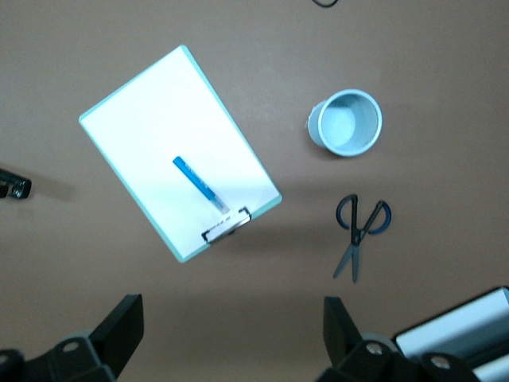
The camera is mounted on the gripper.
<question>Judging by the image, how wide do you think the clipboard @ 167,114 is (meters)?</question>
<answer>0.222</answer>
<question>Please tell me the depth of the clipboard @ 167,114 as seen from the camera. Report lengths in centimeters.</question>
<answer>52.2</answer>
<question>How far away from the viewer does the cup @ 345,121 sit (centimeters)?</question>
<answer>51.5</answer>
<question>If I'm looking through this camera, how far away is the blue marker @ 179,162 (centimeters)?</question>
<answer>52.3</answer>
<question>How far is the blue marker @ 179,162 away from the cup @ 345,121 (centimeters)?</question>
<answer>28.9</answer>
